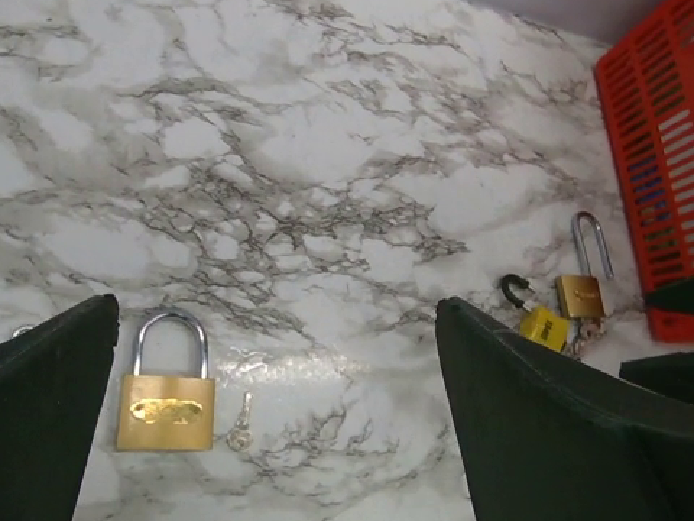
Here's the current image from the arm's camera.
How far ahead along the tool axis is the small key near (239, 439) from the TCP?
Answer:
7.7 cm
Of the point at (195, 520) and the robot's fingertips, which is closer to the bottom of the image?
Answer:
the point at (195, 520)
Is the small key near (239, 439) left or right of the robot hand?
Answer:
left
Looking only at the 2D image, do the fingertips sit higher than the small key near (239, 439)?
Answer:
yes
